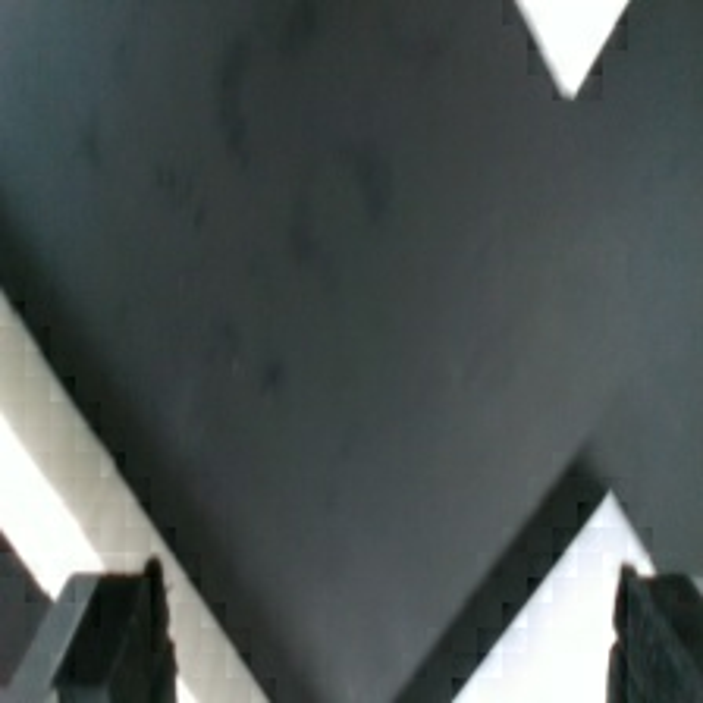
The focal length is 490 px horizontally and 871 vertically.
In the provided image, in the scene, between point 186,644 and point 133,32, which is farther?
point 186,644

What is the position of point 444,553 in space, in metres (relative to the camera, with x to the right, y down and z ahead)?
(0.039, 0.052, 0.220)

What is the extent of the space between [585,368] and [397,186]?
9.0cm

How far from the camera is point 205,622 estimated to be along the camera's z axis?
0.724 feet

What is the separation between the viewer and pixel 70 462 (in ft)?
0.637

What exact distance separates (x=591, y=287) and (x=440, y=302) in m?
0.060

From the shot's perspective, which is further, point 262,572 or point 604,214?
point 262,572

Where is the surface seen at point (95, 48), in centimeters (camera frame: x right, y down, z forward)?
(-9.6, -6.1, 18.2)

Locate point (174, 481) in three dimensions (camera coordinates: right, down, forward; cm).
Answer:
(-7.8, 3.3, 21.4)

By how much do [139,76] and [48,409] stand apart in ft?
0.268

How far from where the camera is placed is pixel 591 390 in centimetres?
20.7

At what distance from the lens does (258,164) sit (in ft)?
0.624

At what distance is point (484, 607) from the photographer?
22.5 centimetres

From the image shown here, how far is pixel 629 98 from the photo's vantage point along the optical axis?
18.7cm

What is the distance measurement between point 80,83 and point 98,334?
0.180 ft

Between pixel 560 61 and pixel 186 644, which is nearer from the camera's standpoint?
pixel 560 61

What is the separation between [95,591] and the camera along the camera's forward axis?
74 mm

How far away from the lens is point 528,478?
0.214 m

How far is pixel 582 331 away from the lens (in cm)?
20.3

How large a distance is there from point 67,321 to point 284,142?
9.8cm

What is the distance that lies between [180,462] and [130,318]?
1.56 inches
